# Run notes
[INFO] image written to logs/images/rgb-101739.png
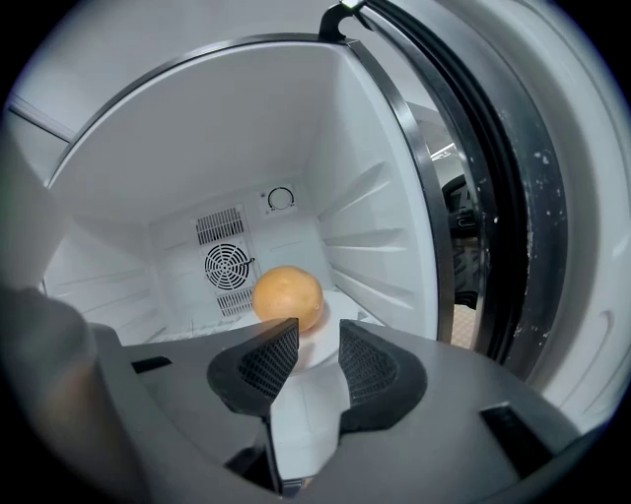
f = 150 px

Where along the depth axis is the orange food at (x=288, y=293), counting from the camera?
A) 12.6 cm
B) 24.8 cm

A

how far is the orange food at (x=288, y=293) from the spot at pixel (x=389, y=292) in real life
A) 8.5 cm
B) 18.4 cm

A

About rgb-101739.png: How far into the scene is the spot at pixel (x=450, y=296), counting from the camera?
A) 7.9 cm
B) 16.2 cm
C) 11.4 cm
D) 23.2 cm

A

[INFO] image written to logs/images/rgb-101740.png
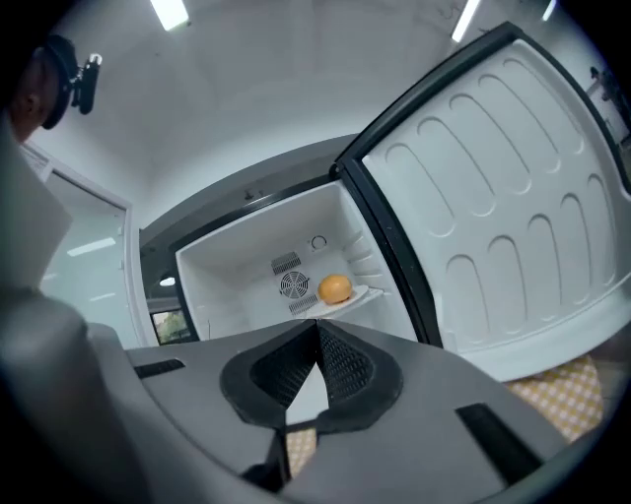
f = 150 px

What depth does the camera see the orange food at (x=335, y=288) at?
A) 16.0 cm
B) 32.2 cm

B

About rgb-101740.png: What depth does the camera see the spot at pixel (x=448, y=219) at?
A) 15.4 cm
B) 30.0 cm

A

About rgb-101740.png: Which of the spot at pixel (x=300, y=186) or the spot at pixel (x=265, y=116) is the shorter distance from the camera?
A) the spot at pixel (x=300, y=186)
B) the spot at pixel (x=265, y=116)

A

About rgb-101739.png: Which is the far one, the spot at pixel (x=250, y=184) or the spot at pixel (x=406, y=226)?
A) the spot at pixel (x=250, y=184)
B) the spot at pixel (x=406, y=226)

A

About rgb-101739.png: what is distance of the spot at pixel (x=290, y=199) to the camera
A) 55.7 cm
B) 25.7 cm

B

